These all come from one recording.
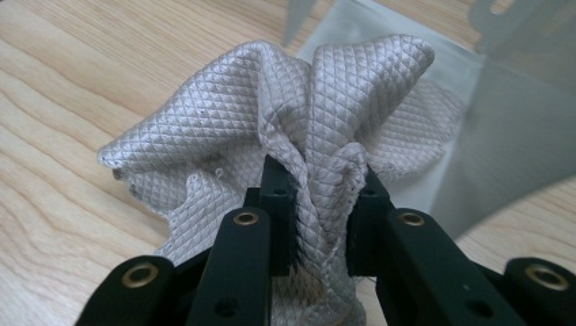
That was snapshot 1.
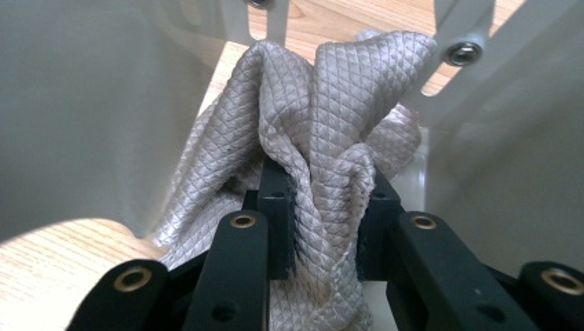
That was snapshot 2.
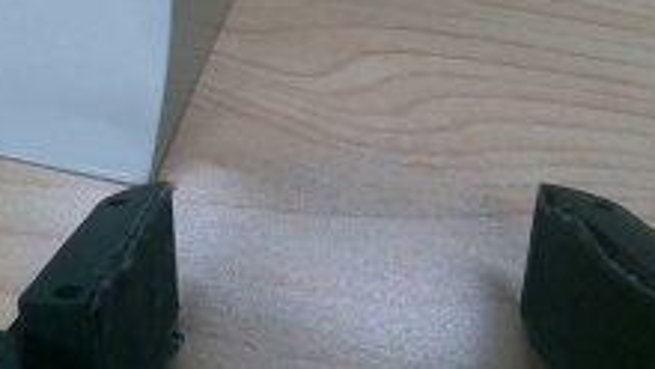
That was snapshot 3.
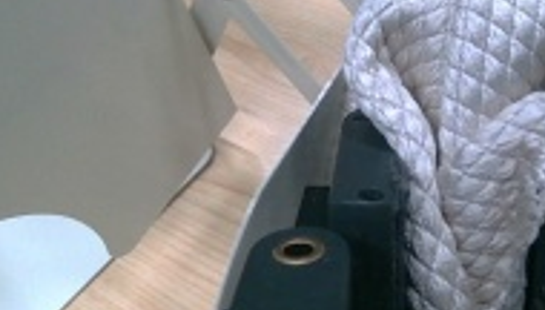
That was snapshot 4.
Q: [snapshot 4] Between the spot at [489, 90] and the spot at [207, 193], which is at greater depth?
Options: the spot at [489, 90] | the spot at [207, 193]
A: the spot at [207, 193]
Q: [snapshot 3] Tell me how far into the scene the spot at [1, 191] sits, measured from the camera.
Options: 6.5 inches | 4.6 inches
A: 4.6 inches
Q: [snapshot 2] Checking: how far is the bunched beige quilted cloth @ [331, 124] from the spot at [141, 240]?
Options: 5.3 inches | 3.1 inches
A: 3.1 inches
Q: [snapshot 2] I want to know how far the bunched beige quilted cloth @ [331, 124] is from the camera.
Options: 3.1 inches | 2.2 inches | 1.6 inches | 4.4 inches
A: 3.1 inches
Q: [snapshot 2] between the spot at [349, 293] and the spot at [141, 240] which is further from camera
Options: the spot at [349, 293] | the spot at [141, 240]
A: the spot at [141, 240]
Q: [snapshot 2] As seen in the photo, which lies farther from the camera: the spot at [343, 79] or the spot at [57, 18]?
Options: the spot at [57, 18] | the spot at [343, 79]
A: the spot at [57, 18]
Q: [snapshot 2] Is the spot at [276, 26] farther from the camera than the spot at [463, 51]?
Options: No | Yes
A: Yes
